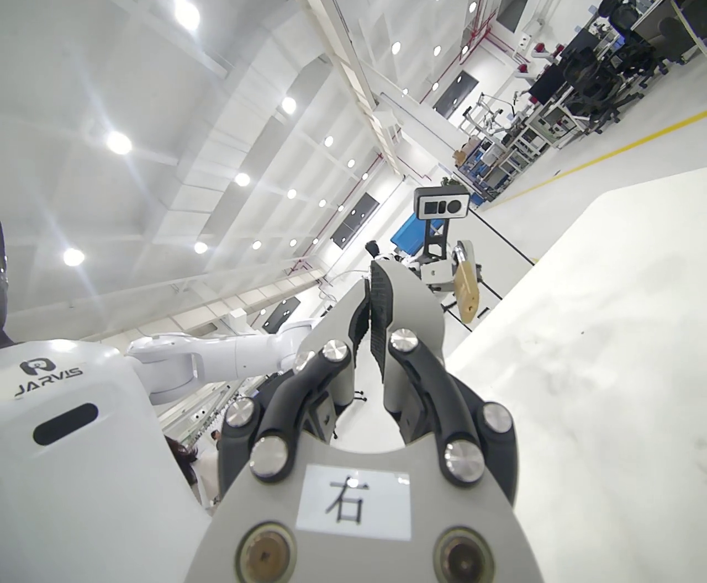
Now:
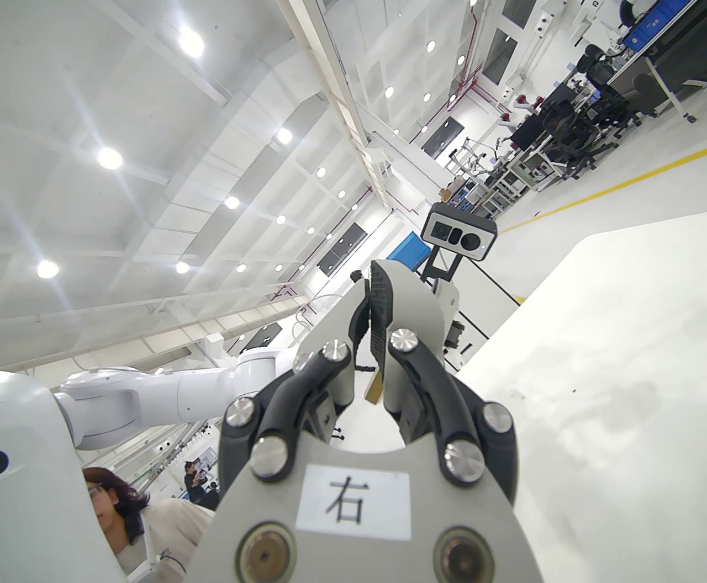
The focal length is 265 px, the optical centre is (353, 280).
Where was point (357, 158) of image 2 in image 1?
[365, 123]
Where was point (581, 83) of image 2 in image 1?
[604, 27]
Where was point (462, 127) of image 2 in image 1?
[476, 81]
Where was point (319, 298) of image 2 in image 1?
[334, 271]
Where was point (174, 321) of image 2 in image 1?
[198, 299]
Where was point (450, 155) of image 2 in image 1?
[465, 114]
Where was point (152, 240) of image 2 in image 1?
[168, 223]
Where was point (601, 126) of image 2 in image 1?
[625, 74]
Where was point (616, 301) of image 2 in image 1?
[624, 257]
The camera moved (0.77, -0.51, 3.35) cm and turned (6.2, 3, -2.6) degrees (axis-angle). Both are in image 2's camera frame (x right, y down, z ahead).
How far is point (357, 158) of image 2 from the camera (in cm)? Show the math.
In image 1: (365, 123)
Lens distortion: small
Corrected for the turn = (365, 123) rotated by (-6.2, -3, 2.6) degrees = (357, 160)
Parallax in y = 160 - 158 = 2 px, too small to triangulate
Estimated depth ~ 540.6 cm
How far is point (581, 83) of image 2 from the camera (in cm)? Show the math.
In image 1: (604, 27)
Lens distortion: too large to triangulate
Estimated depth ~ 330.4 cm
